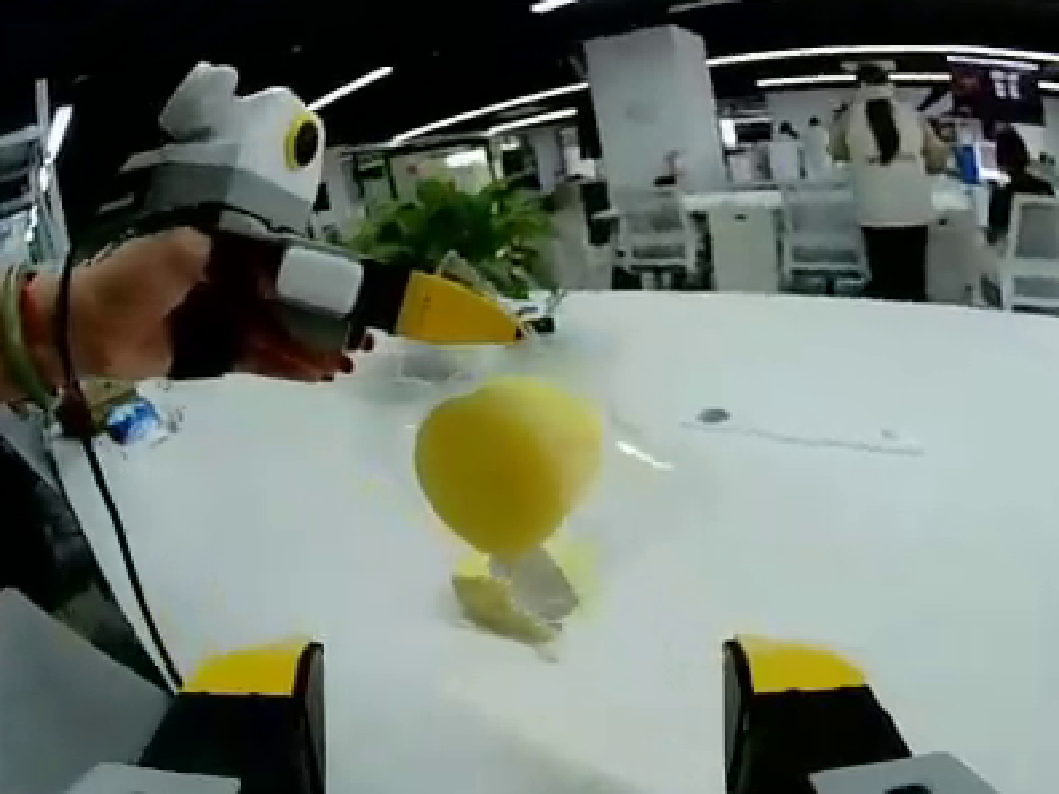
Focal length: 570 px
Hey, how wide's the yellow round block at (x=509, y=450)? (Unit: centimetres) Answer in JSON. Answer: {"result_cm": 7}
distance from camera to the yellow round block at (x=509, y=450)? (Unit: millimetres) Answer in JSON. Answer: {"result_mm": 231}
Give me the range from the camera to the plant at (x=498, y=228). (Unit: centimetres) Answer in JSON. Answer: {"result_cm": 85}
